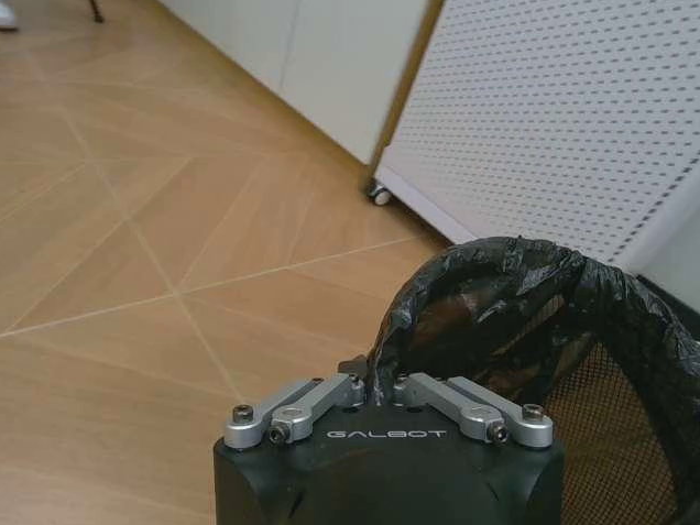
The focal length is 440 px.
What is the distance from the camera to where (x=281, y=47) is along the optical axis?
3.951 feet

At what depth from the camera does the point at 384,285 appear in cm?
82.9

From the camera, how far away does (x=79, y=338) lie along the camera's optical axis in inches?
21.35

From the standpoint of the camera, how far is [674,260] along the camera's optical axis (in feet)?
3.427

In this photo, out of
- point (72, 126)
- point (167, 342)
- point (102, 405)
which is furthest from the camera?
point (72, 126)

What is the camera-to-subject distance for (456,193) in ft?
2.943

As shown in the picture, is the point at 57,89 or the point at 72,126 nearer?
the point at 72,126

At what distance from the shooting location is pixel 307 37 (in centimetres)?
111.8

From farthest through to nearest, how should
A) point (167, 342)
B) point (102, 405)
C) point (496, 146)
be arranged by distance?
point (496, 146)
point (167, 342)
point (102, 405)

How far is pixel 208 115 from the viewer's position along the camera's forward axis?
119.4 cm

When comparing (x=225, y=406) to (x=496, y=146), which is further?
(x=496, y=146)

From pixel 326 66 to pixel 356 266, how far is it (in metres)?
0.557

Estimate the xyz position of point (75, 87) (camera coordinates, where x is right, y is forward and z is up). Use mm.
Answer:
(-684, 1080, 437)

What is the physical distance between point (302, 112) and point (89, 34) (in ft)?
2.630

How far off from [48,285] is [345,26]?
0.827 m

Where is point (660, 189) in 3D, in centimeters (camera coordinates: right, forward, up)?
(46.0, 63.8, 10.8)

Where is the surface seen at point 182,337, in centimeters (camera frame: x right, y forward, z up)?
(-23.0, 59.2, -10.3)

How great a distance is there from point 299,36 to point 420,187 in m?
0.542

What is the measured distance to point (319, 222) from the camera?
0.933m

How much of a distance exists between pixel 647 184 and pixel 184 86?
47.92 inches

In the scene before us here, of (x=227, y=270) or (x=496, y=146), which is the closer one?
(x=227, y=270)

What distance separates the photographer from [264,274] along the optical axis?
749mm

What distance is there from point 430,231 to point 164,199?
59.7 cm
